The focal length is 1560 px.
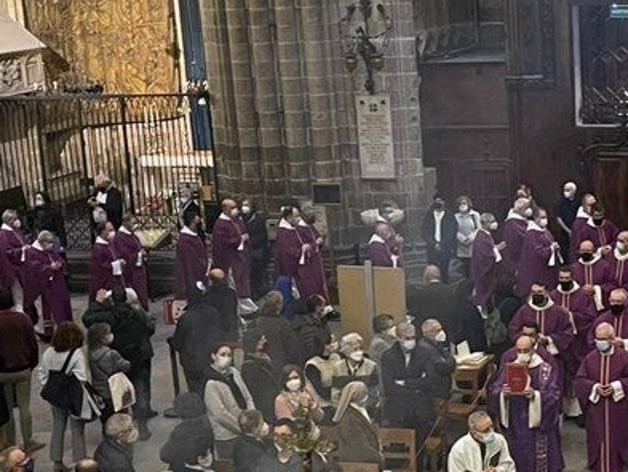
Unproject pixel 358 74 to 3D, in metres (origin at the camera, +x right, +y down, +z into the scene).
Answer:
(0.64, -2.26, 22.05)

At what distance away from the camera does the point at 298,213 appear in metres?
20.3

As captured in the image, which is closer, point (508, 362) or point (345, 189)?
point (508, 362)

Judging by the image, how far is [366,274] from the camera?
16655 mm

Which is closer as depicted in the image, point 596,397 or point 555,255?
point 596,397

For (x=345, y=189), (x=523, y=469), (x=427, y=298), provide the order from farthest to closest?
(x=345, y=189) → (x=427, y=298) → (x=523, y=469)

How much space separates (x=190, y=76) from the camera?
2963 cm

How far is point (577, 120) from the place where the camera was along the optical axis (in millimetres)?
22082

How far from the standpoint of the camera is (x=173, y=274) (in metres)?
23.0

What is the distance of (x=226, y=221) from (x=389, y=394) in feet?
22.6

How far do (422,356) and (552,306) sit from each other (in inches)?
63.7

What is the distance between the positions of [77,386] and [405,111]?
8.57m

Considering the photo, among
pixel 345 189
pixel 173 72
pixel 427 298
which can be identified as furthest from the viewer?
pixel 173 72

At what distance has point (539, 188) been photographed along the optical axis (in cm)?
2259

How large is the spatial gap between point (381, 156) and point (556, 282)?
213 inches

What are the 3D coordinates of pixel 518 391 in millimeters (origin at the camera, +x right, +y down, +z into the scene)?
(1748, 1331, 13252)

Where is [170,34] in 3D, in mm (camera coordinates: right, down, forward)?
(-2574, -3677, 29431)

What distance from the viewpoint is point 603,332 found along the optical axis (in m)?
13.5

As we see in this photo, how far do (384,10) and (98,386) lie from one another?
860 cm

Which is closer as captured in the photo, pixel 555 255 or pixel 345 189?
pixel 555 255

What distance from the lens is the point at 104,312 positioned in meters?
15.9

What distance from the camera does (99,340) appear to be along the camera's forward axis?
597 inches

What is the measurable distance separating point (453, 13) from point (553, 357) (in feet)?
37.7
